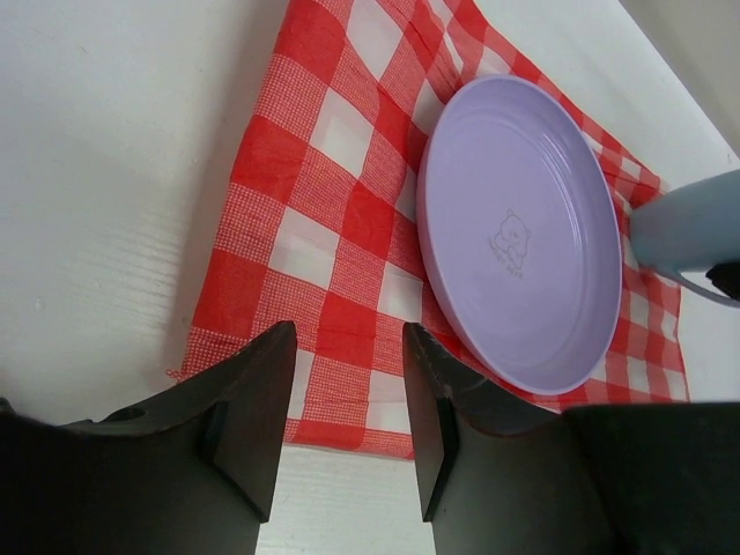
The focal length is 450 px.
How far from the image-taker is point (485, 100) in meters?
0.279

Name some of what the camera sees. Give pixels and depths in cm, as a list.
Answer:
- blue mug (689, 227): 36.0 cm
- plate (522, 230): 30.5 cm

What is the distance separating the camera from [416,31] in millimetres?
233

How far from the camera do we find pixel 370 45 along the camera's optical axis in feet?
0.697

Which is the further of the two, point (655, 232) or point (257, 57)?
point (655, 232)

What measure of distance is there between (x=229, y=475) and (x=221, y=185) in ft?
0.478

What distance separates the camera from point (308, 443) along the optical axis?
189 millimetres

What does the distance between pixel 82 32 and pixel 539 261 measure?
0.279m

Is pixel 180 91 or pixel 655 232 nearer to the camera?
pixel 180 91

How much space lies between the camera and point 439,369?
10.1cm

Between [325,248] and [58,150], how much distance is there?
0.105 metres

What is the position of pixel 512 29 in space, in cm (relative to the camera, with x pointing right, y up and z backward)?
(10.7, 19.5, -34.4)

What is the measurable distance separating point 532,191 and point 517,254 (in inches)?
2.05

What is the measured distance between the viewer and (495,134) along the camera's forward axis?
296mm

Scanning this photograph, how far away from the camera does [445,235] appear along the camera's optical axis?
0.259m

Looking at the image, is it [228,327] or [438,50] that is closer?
[228,327]

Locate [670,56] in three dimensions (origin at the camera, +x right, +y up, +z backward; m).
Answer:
(0.363, 0.278, -0.547)

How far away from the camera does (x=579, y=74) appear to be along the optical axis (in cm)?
40.1
